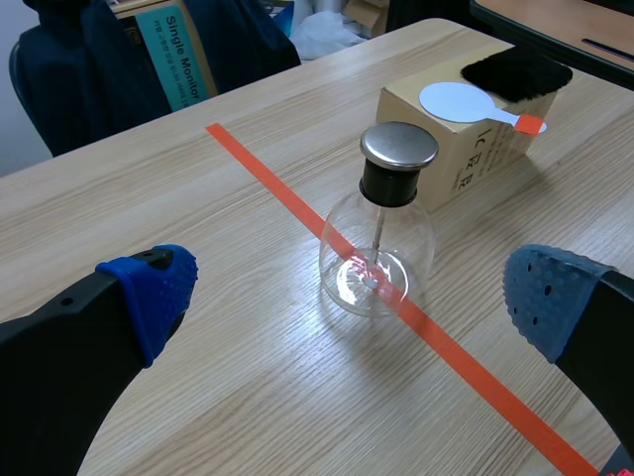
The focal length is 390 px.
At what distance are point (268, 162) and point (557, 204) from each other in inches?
13.07

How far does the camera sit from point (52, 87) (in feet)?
1.74

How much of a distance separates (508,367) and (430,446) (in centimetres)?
9.3

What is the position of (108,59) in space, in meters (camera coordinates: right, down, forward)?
(-0.283, -0.250, 0.515)

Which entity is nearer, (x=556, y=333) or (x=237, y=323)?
(x=556, y=333)

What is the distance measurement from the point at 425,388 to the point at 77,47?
0.60 metres

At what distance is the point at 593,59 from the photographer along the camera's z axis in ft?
2.13

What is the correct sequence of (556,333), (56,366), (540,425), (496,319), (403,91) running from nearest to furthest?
(56,366) → (556,333) → (540,425) → (496,319) → (403,91)

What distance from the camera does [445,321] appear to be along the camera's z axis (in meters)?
0.34

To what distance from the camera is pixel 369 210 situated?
0.921ft

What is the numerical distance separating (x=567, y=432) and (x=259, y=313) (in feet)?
0.83

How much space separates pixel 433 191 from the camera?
39.8cm

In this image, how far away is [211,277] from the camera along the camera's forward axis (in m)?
0.37

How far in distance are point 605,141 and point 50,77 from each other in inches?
29.23

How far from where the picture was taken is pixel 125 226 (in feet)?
1.34

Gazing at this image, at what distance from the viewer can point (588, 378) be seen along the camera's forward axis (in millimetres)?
84

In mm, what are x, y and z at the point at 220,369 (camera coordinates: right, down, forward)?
(-80, 99, 311)

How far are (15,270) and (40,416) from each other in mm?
397

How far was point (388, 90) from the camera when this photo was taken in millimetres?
381

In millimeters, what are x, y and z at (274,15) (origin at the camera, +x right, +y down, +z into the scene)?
(-245, -1243, 2081)

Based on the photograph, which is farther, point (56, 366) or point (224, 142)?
point (224, 142)

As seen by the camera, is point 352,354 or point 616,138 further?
point 616,138

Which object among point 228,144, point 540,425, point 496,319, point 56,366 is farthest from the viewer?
point 228,144
